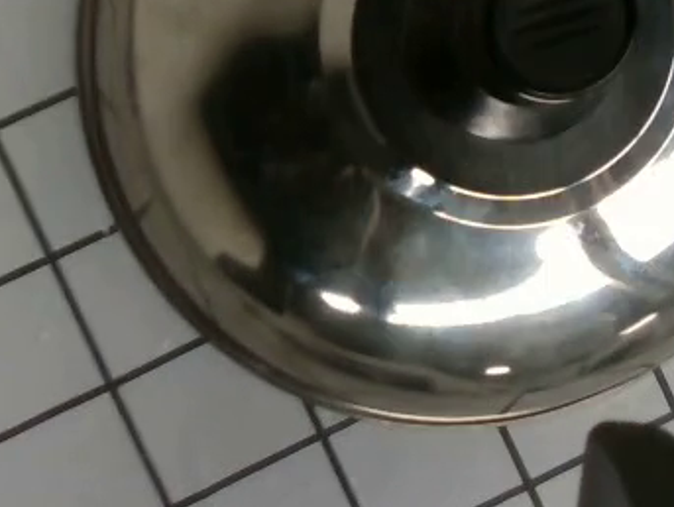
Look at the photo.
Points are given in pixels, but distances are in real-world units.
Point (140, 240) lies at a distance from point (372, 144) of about 0.066 m.
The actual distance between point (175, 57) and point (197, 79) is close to 0.008 m.
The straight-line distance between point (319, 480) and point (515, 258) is 0.082 m.
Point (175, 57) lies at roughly 0.293 m from the camera.
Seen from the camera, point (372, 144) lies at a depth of 0.295 m.
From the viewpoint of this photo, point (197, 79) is 0.293 m away.
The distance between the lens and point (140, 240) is 0.308 m.
